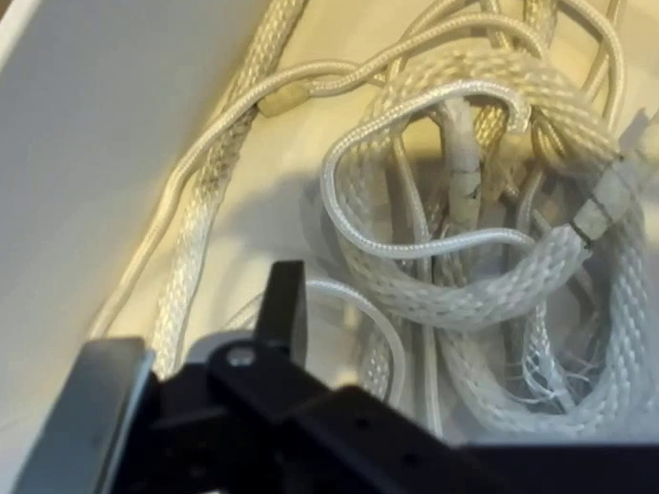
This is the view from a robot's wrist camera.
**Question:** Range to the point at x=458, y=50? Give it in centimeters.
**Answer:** About 30.1 centimetres.

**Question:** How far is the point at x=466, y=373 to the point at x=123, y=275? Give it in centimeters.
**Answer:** 16.3 centimetres

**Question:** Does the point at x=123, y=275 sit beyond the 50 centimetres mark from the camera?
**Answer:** No

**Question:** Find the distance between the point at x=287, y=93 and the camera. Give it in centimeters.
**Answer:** I'd say 32.0 centimetres.

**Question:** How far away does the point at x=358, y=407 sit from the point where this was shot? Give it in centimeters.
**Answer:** Depth: 9.5 centimetres.

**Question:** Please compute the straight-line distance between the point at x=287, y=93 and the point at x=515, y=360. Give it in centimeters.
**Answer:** About 15.9 centimetres apart.

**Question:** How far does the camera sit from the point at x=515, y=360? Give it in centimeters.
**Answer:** Approximately 31.0 centimetres.

